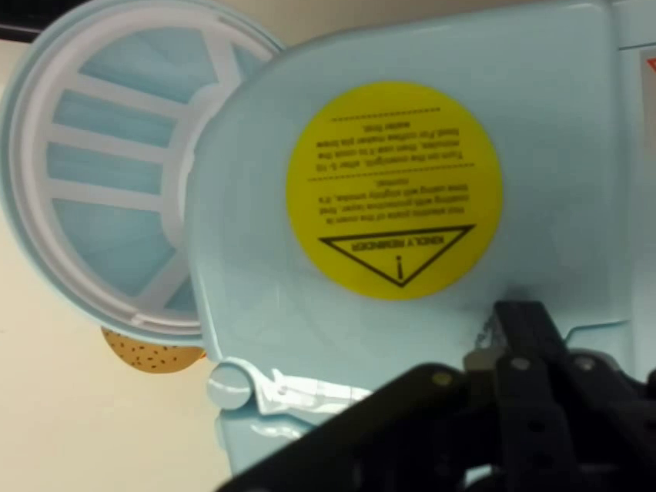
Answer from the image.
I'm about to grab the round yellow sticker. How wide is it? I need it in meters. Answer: Roughly 0.064 metres
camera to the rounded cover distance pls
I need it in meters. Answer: Roughly 0.166 metres
